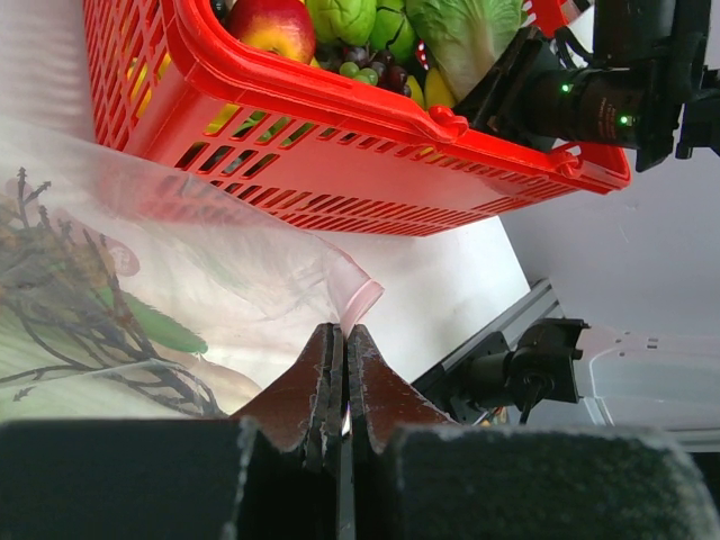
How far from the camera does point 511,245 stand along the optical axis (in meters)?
0.86

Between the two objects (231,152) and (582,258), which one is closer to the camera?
(231,152)

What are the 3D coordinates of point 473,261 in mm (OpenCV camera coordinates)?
(161, -10, 695)

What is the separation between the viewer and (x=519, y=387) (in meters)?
0.54

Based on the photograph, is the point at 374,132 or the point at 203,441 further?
the point at 374,132

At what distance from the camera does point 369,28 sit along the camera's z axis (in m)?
0.45

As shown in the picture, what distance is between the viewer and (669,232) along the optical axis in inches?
27.96

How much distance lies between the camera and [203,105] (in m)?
0.22

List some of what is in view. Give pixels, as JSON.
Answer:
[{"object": "pink zipper strip", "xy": [361, 302]}]

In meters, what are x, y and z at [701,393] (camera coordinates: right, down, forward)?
(0.299, 0.108, 0.424)

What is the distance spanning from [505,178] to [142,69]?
278 millimetres

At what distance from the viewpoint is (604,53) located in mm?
357

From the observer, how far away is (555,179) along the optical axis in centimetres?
40.5

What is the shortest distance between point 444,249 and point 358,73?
28.2cm

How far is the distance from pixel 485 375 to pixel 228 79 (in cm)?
48.0

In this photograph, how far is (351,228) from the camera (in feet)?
1.67

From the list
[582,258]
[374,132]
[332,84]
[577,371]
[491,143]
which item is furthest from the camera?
[582,258]

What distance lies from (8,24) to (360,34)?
11.09 inches
